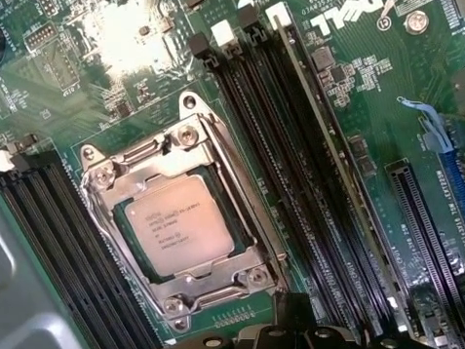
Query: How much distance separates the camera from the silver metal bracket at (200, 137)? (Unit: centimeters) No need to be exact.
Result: 16
